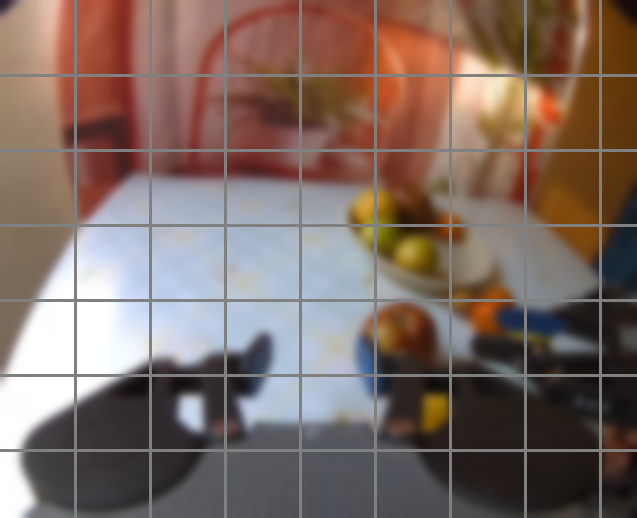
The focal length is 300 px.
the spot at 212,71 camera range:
16.1 inches
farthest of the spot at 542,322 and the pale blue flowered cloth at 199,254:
The pale blue flowered cloth at 199,254
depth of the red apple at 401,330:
7.1 inches
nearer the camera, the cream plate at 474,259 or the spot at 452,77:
The cream plate at 474,259
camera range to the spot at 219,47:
14.9 inches
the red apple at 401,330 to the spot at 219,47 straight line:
19.8 inches
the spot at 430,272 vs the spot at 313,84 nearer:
The spot at 430,272
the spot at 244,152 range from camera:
20.9 inches
